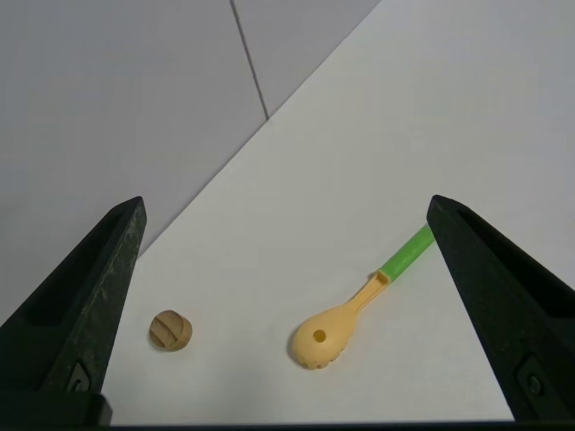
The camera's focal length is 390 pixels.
how much further back is point x=250, y=137 compared to point x=0, y=379
(A) 223 millimetres (B) 380 millimetres
(B) 380 millimetres
What's the distance between point x=241, y=164 and point x=250, y=137?
(A) 38 millimetres (B) 18 millimetres (C) 77 millimetres
(A) 38 millimetres
Which is nearer to the camera, would you say: point x=340, y=388 or point x=262, y=100?
(A) point x=262, y=100 (B) point x=340, y=388
(B) point x=340, y=388
How far do you reckon point x=262, y=100 is from point x=340, y=388?
(A) 293 millimetres (B) 192 millimetres
(A) 293 millimetres
How far is point x=241, y=164 from where the picture was taken?
(A) 855 millimetres (B) 421 millimetres
(B) 421 millimetres
